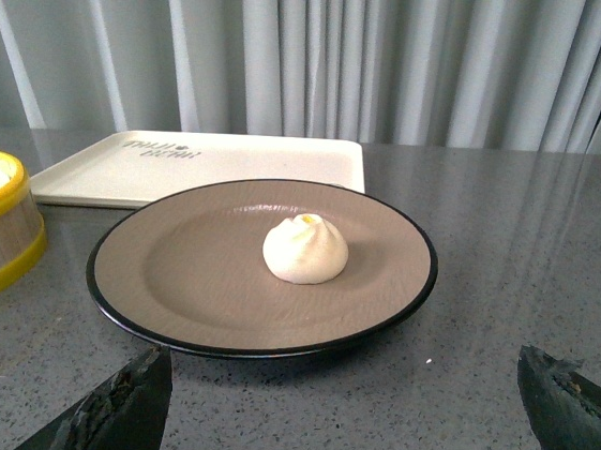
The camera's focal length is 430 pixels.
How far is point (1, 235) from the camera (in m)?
0.311
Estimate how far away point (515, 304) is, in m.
0.314
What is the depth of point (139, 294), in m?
0.245
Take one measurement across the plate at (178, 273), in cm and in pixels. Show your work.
Actual size ≈ 21.0 cm
Edges: (87, 268), (436, 268)
Apparent size = 436 − 87 = 349 px
